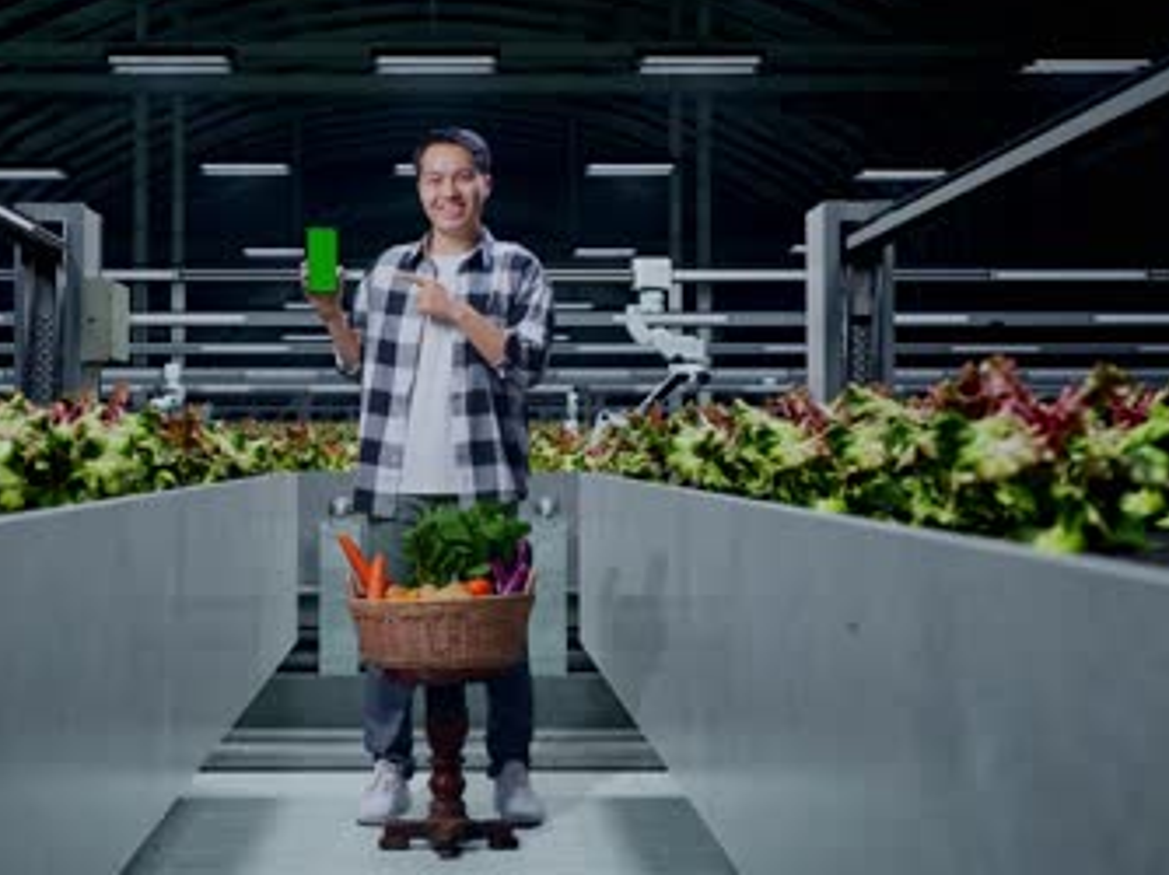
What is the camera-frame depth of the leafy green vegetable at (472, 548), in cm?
340.0
